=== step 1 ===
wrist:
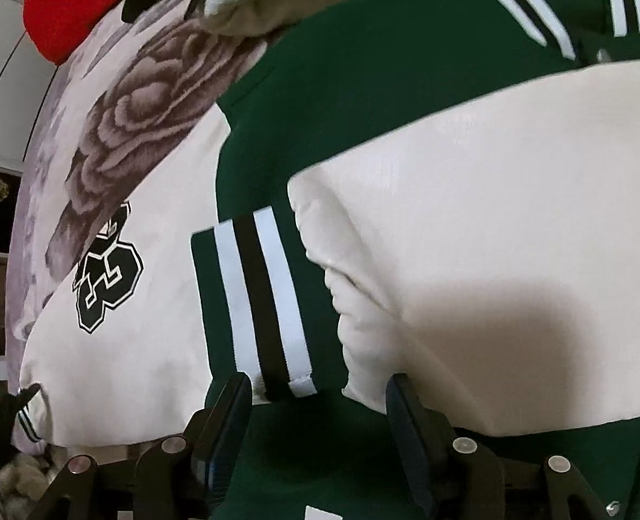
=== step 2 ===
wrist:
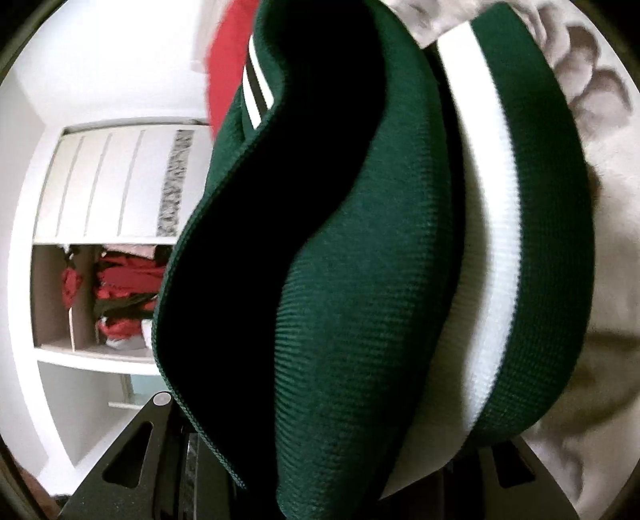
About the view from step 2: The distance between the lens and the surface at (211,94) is thirty inches.
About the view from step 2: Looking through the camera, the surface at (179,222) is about fifty-seven inches away.
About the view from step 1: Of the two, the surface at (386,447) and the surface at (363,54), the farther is the surface at (363,54).
